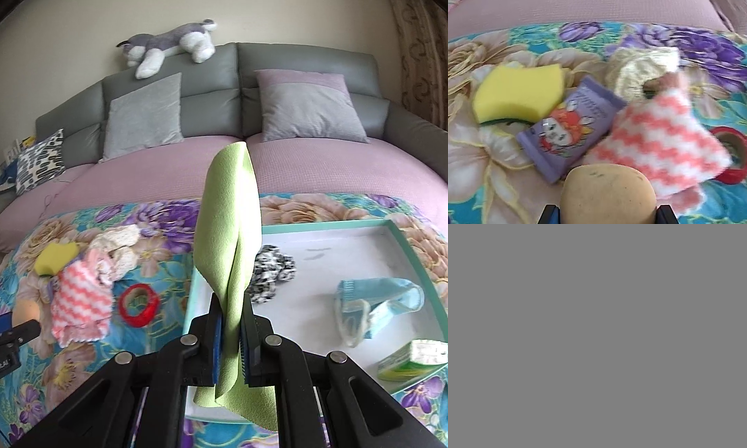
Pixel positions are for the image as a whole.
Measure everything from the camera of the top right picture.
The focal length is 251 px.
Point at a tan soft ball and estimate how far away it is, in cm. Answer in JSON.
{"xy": [609, 211], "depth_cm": 11.0}
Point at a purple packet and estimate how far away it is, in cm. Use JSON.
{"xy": [572, 128], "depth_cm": 22.8}
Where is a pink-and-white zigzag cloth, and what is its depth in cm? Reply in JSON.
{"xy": [658, 149], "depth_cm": 16.8}
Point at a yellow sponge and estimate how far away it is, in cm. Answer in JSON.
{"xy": [519, 94], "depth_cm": 24.6}
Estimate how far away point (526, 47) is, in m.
0.345
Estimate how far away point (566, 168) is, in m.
0.224
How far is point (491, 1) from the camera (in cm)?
50.9
